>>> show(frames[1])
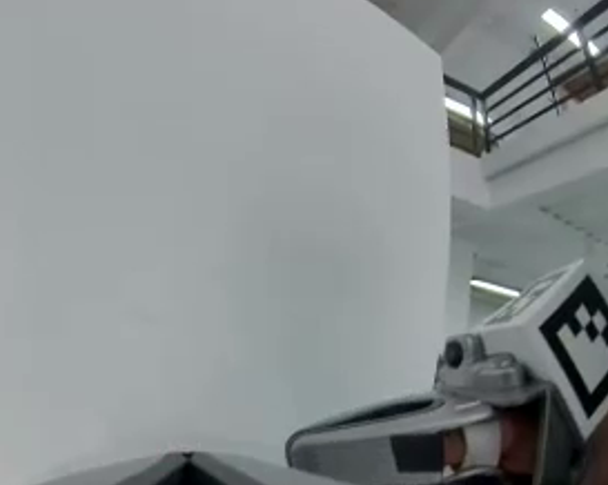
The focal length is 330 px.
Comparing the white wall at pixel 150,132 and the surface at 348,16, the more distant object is the surface at 348,16.
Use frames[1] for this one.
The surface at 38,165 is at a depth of 25.9 inches.
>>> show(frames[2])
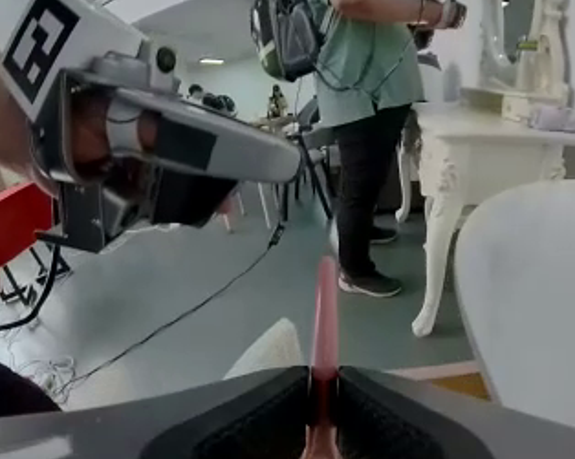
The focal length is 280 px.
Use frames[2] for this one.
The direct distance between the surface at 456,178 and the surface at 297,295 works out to 37.7 inches.
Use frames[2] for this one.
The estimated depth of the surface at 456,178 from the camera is 25.7 inches.
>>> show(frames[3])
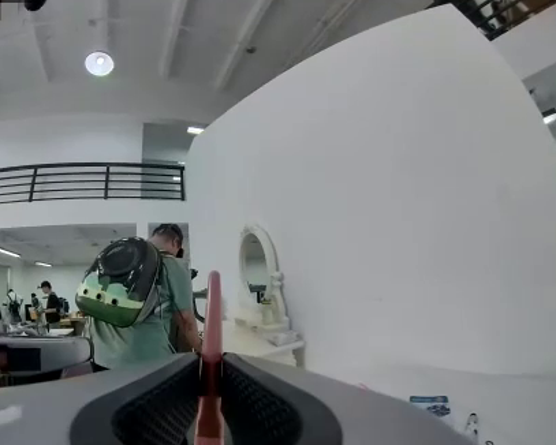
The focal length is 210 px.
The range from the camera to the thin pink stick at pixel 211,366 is 3.4 inches.
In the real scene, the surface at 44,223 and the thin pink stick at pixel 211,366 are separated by 168.6 inches, point to point.
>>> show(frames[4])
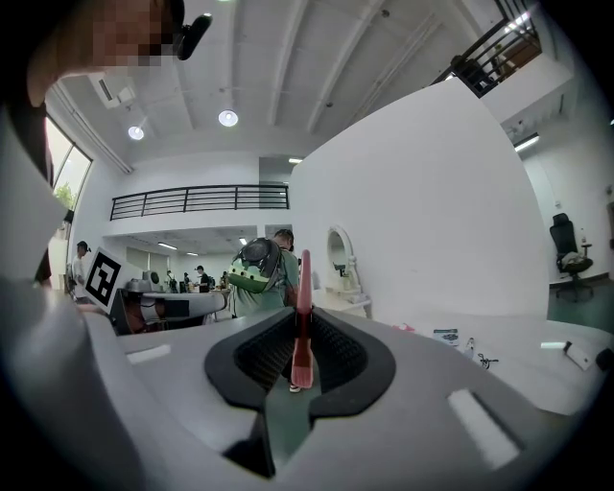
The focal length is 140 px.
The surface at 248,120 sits 156.4 inches from the camera.
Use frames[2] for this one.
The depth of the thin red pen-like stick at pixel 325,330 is 4.5 inches.
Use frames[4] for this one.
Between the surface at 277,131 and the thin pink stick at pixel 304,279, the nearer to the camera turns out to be the thin pink stick at pixel 304,279.
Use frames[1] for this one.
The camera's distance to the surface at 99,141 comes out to 28.5 inches.
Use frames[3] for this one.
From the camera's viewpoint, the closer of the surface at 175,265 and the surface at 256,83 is the surface at 175,265.
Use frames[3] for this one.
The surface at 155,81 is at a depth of 159.6 inches.
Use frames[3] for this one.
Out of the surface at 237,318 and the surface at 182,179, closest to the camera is the surface at 237,318.
